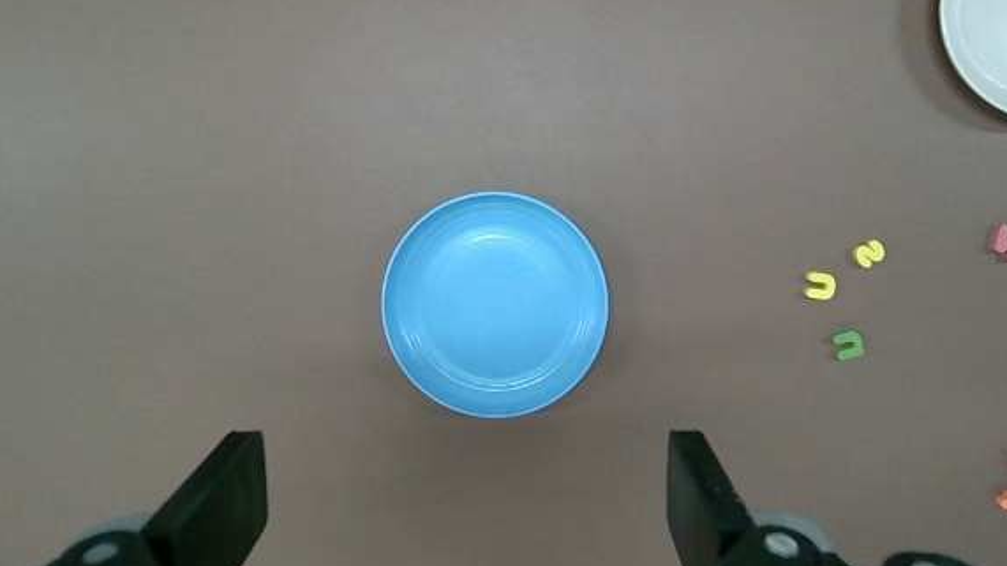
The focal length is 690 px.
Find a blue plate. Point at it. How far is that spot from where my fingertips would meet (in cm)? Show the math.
Where the fingertips would meet: at (468, 446), depth ≈ 16.4 cm
Blue plate: at (496, 290), depth ≈ 61.2 cm
Forward = object depth - fingertip depth = 61.2 - 16.4 = 44.8 cm
Right of the fingertips ≈ -0.3 cm
Down from the fingertips ≈ 2.9 cm
Straight-line distance = sqrt(forward^2 + right^2 + down^2) = sqrt(44.8^2 + (-0.3)^2 + 2.9^2) = 44.9 cm
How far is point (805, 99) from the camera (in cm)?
61.0
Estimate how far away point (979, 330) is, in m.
0.61
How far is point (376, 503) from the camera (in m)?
0.62
